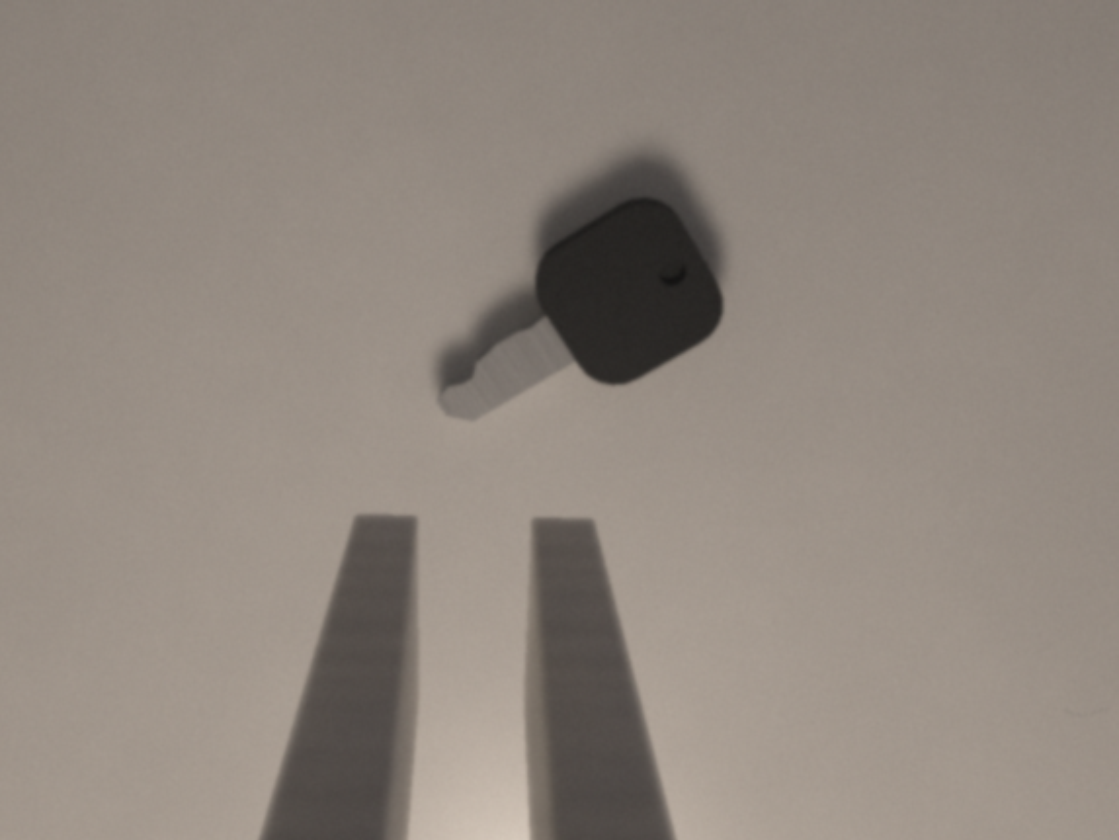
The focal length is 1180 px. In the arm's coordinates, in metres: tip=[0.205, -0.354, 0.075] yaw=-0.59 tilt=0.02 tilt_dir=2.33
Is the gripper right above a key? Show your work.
Key: pixel (600, 309)
Spot straight below the gripper: (488, 327)
Gap right in the picture ≈ 0.017 m
Gap up in the picture ≈ 0.004 m
Picture right, in the arm's axes = (cos(yaw), sin(yaw)) = (cos(-0.59), sin(-0.59)) = (0.831, -0.556)
Picture up, in the arm's axes = (-sin(yaw), cos(yaw)) = (0.556, 0.831)
Move = gap right * picture right + gap up * picture up = 0.017 * (0.831, -0.556) + 0.004 * (0.556, 0.831) = (0.016, -0.006) m
New position = tip + move = (0.205, -0.354) + (0.016, -0.006) = (0.221, -0.360) m
Length of the move = sqrt(0.016^2 + (-0.006)^2) = 0.017 m
Lined up (within 0.02 m)? 0.017 < 0.02, so yes
